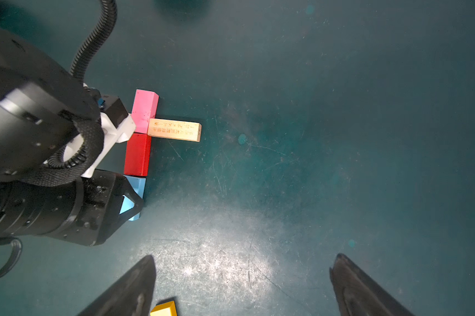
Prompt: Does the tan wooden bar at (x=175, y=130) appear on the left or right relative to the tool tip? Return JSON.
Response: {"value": "left"}

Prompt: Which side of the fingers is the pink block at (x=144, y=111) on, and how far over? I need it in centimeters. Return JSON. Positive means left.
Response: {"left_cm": 14.5}

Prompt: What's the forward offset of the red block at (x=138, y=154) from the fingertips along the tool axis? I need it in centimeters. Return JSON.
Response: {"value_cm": 19.3}

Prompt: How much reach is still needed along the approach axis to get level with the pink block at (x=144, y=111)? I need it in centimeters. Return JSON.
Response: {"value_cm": 22.1}

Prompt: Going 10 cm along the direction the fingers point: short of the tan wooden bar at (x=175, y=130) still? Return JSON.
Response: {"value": true}

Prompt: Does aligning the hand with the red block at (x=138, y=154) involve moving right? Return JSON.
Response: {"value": false}

